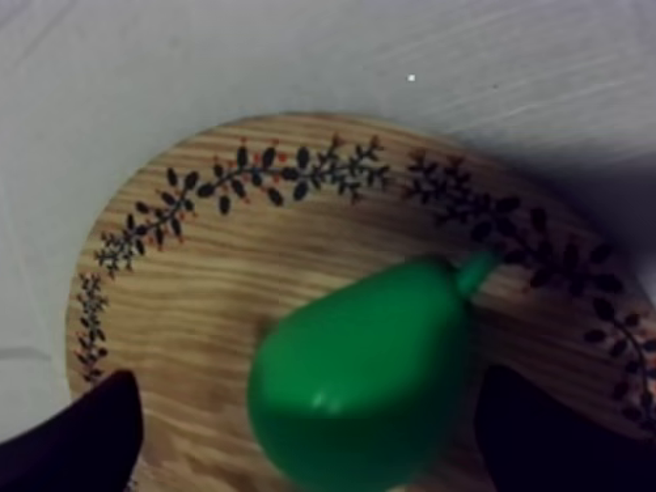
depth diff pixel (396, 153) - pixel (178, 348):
-7.2 cm
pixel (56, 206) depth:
26.4 cm
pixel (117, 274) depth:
23.7 cm
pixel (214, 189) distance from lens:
20.2 cm
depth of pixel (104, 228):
23.2 cm
